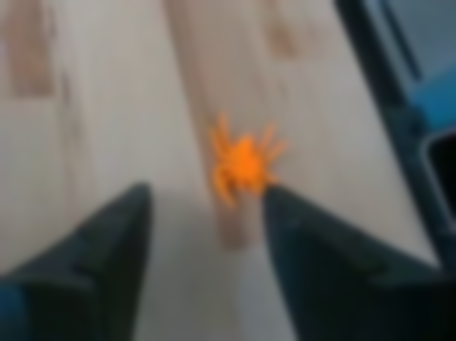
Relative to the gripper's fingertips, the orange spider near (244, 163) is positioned one centimetre to the right, zero centimetres up and two centimetres forward.
